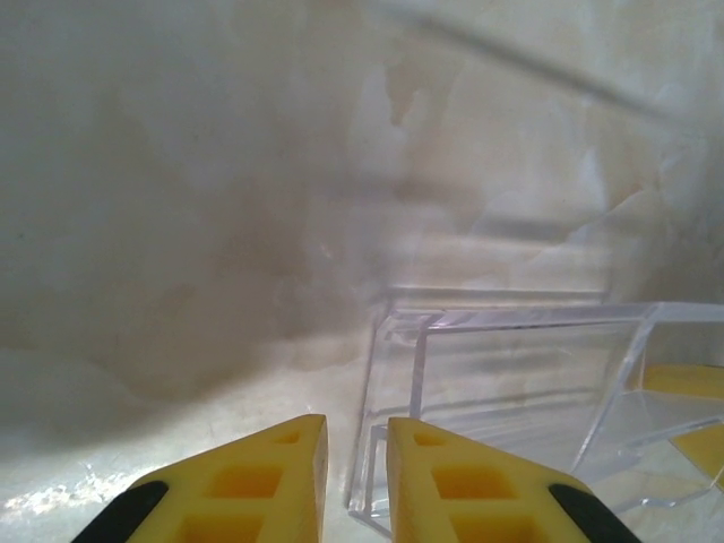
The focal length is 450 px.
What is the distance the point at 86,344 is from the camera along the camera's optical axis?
8.5cm

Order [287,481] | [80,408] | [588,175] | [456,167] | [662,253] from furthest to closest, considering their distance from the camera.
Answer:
[662,253]
[588,175]
[456,167]
[80,408]
[287,481]

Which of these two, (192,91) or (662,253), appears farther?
(662,253)

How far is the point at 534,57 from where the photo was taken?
0.12 meters

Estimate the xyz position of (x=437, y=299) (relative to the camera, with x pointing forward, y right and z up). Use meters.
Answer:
(0.125, 0.023, -0.007)

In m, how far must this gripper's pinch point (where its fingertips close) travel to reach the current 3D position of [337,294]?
0.03

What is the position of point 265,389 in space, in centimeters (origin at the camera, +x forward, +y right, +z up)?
(10.6, -2.1, -2.7)

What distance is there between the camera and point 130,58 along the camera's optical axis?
0.08 m

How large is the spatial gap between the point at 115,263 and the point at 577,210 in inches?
5.35

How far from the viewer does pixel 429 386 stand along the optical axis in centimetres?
13.1

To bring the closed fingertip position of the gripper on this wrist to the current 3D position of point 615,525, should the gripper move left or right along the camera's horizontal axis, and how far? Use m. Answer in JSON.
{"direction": "right", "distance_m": 0.032}

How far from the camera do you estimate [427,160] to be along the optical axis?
0.371 ft

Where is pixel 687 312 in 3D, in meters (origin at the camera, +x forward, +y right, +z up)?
(0.200, 0.151, -0.017)

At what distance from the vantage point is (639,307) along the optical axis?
7.04 inches

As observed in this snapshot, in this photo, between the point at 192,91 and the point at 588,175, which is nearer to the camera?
the point at 192,91

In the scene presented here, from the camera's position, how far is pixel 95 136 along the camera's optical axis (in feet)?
0.26

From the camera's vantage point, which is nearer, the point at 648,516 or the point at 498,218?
the point at 498,218

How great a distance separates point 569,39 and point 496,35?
29 millimetres

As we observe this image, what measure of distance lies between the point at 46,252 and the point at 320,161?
5.6cm

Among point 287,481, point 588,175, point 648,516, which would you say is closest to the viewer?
point 287,481

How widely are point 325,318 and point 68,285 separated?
0.05 meters

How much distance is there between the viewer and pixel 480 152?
0.12 meters

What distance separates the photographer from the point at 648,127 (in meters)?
0.15

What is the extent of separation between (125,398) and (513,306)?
0.11 m

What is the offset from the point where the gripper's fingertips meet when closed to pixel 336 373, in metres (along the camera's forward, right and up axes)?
(0.021, -0.005, 0.009)

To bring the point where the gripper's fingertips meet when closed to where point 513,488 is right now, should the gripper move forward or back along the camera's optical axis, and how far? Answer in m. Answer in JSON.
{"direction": "back", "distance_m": 0.029}

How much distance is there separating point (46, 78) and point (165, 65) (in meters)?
0.02
